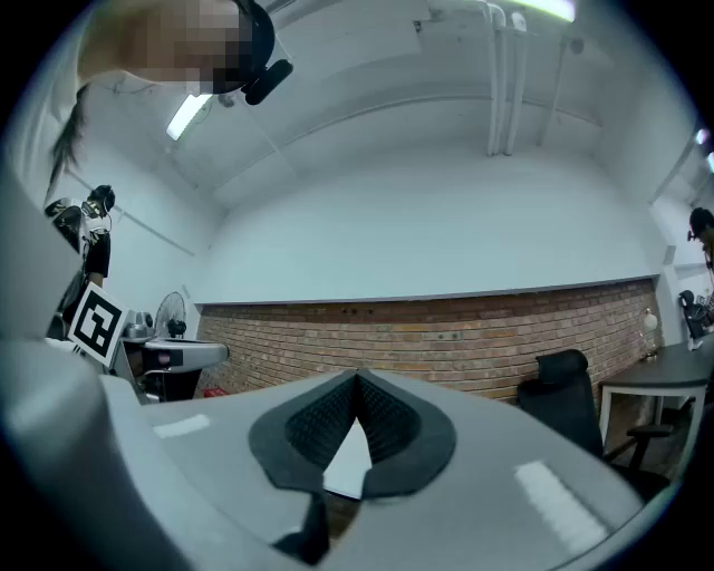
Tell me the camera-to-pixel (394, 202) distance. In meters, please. 1.340 m
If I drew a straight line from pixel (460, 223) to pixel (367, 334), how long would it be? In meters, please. 1.052 m
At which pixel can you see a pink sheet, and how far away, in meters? not in the image
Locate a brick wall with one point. (446, 340)
